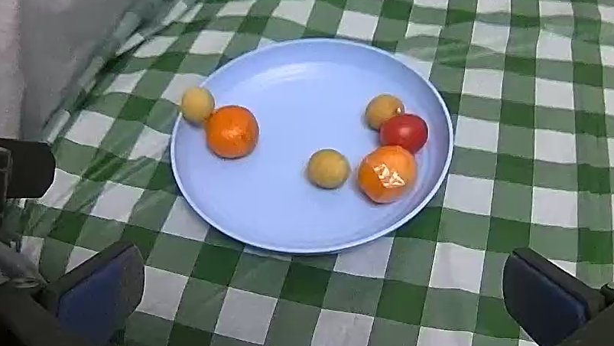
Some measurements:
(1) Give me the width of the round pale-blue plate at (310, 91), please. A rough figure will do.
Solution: 20 cm
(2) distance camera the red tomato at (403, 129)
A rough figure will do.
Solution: 40 cm
